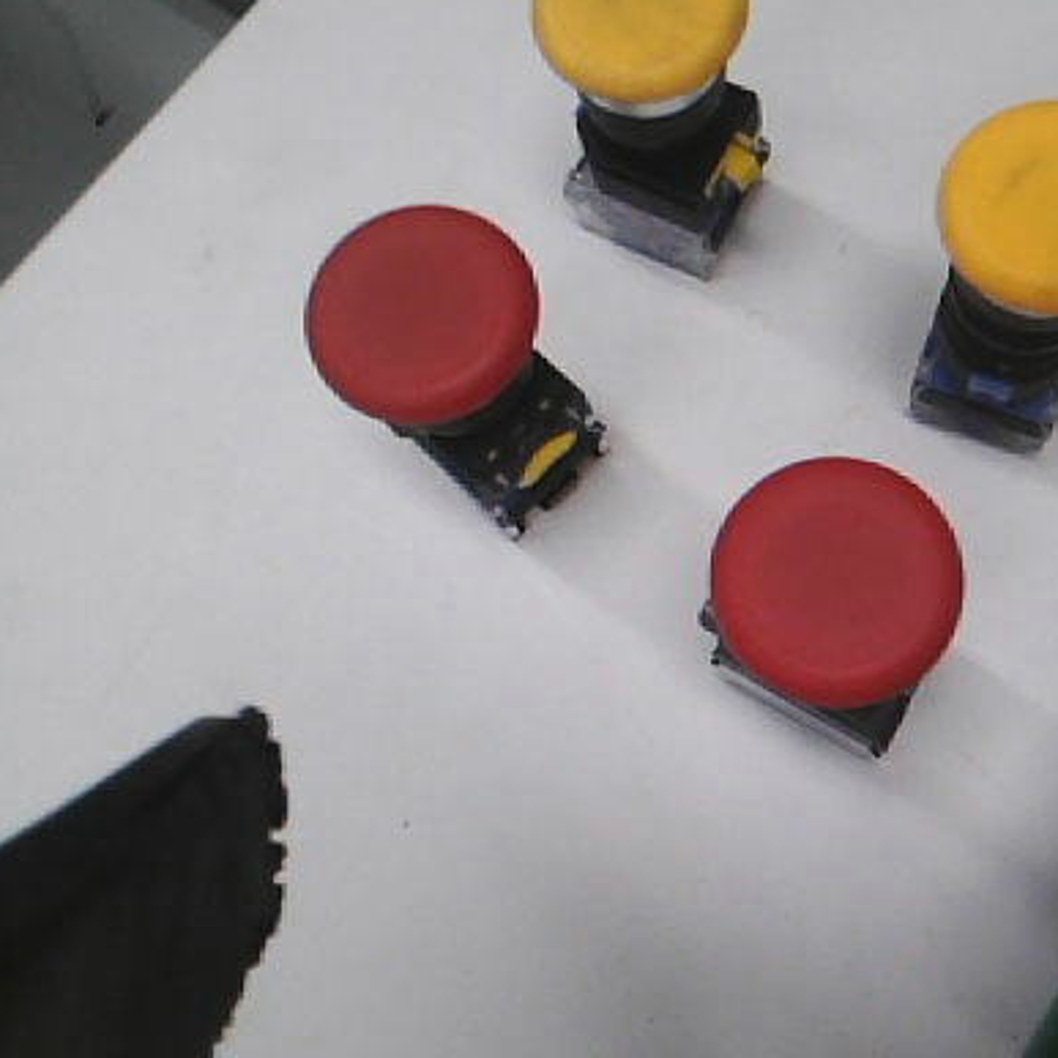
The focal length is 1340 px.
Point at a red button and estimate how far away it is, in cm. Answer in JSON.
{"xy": [837, 561], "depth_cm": 20.0}
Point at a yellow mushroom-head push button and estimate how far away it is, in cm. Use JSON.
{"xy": [1056, 198], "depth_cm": 21.6}
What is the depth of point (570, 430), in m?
0.25
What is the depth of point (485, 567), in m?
0.28
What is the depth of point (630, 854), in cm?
26.2
